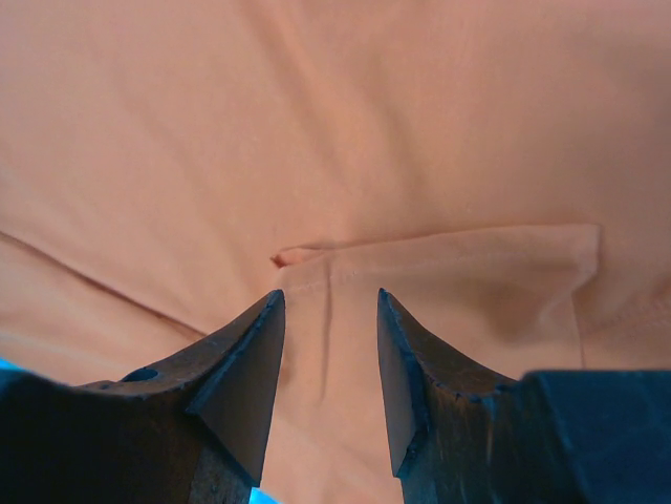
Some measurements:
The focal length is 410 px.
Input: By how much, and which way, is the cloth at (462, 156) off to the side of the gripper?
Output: right 5.3 centimetres
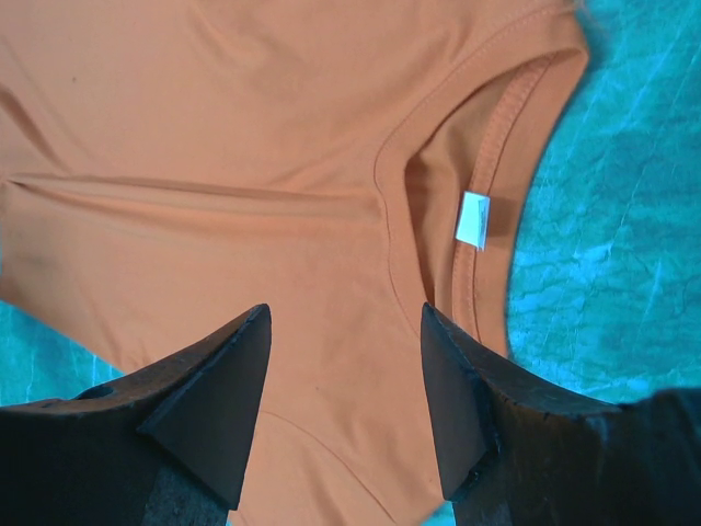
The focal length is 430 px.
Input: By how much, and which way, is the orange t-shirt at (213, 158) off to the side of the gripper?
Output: left 10.8 centimetres
